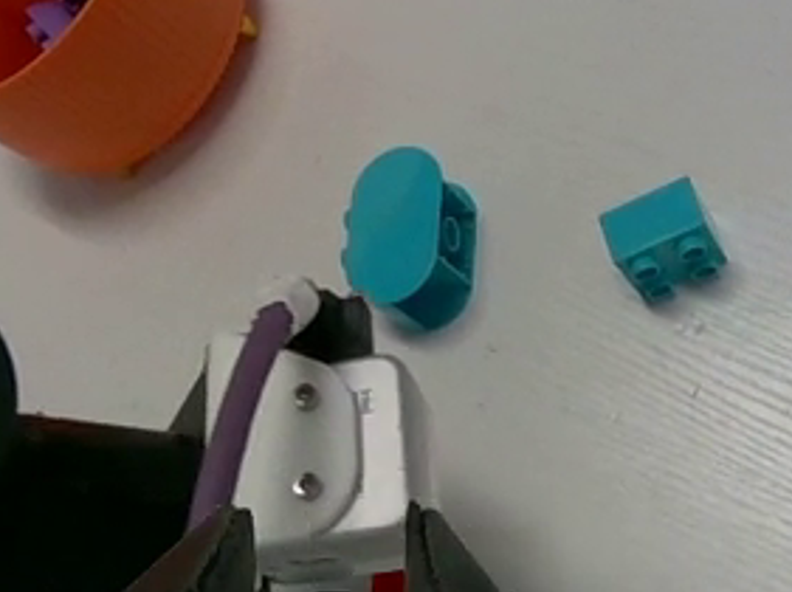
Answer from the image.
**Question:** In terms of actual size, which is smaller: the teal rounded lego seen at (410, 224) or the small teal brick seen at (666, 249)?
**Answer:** the small teal brick

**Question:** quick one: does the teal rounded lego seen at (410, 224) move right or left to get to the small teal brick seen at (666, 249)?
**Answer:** right

